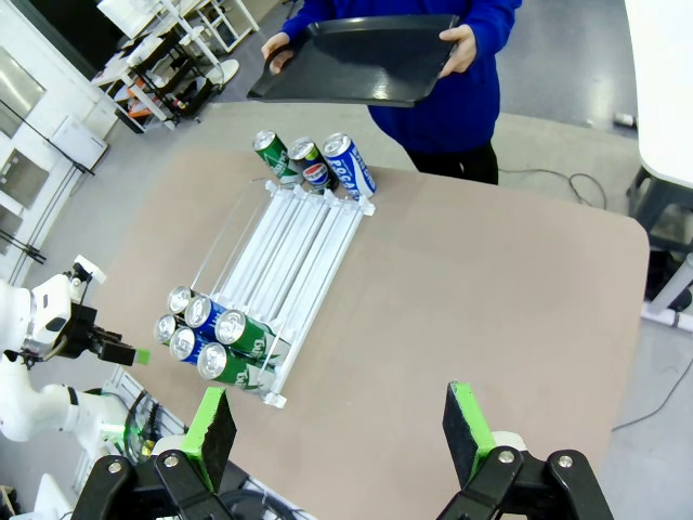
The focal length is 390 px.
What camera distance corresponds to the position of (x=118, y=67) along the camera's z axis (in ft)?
7.531

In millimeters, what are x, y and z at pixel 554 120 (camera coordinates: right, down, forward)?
(1007, -720, 1641)

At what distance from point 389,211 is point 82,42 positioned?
13.551 feet

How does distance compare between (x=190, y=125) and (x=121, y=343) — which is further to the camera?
(x=190, y=125)

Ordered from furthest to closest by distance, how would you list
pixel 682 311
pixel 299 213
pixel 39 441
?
pixel 39 441
pixel 682 311
pixel 299 213

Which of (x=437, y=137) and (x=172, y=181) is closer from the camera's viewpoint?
(x=437, y=137)

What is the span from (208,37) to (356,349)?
3.554 metres

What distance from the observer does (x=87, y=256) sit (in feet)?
8.487

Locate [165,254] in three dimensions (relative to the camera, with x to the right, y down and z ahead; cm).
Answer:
(-43.9, -3.7, 88.4)

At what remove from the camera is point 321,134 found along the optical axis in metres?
2.131

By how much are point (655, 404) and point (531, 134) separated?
4.256ft

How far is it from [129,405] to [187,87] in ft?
8.850

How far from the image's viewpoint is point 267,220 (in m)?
0.777

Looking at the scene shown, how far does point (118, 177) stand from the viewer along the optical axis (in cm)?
288.5

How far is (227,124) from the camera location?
252.5 cm

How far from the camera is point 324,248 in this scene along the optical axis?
694mm

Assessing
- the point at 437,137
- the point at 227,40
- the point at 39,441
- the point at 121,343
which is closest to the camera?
the point at 121,343

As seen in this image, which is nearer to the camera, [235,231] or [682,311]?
[235,231]

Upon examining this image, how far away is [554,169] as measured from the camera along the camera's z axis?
1544 millimetres

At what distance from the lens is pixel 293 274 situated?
69.6 centimetres

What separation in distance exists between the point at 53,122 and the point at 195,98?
176.4cm

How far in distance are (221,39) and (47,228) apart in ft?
8.302

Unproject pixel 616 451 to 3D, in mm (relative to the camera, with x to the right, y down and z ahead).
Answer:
(922, 622, 1027)
